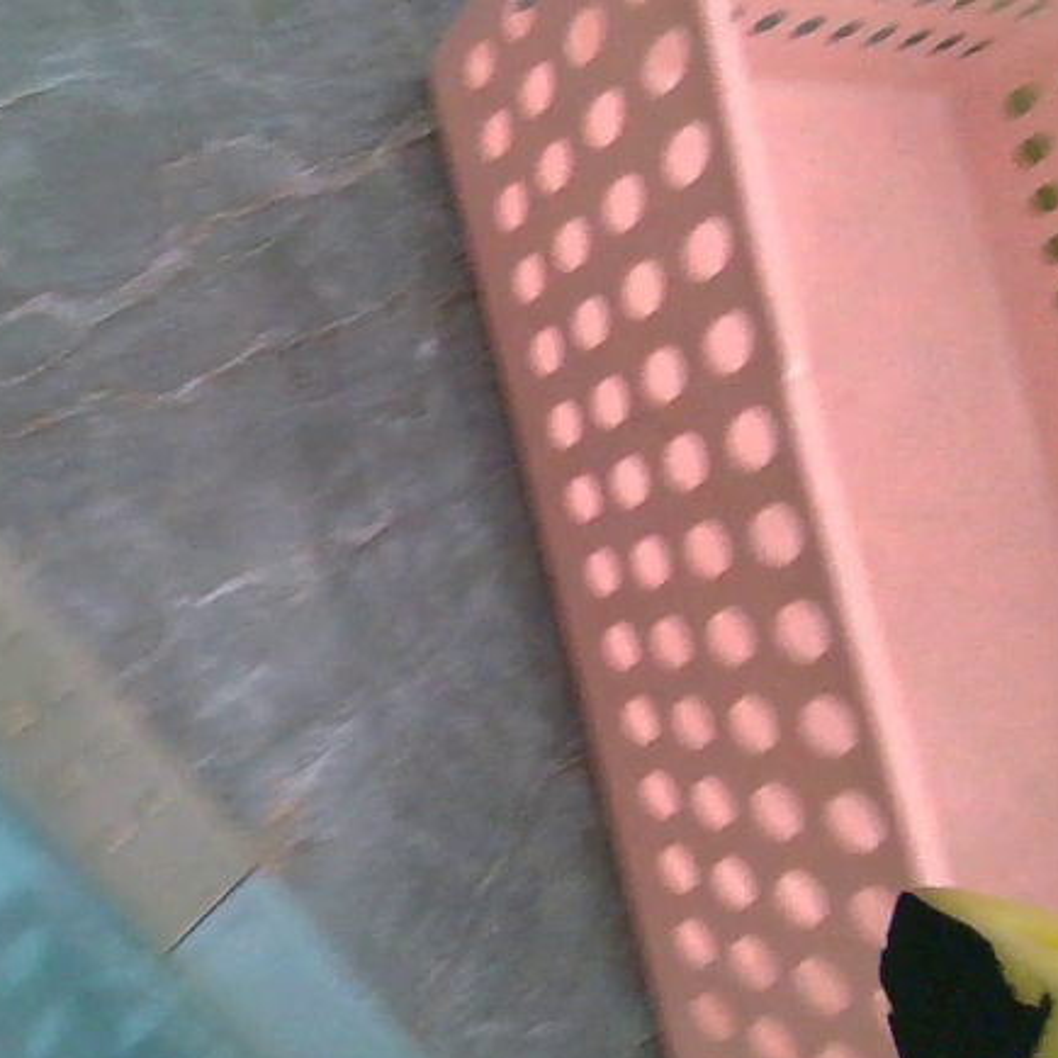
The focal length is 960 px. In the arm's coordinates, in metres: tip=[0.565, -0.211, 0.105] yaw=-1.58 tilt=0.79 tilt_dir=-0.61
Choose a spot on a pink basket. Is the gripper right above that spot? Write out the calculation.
Pink basket: pixel (835, 266)
Where the gripper would land: (182, 864)
Gap right in the picture ~ 0.174 m
Gap up in the picture ~ 0.149 m
Picture right, in the arm's axes = (cos(yaw), sin(yaw)) = (cos(-1.58), sin(-1.58)) = (-0.009, -1.000)
Picture up, in the arm's axes = (-sin(yaw), cos(yaw)) = (1.000, -0.009)
Move = gap right * picture right + gap up * picture up = 0.174 * (-0.009, -1.000) + 0.149 * (1.000, -0.009) = (0.147, -0.175) m
New position = tip + move = (0.565, -0.211) + (0.147, -0.175) = (0.712, -0.386) m
Length of the move = sqrt(0.147**2 + (-0.175)**2) = 0.229 m
Lined up (within 0.02 m)? 0.229 >= 0.02, so no
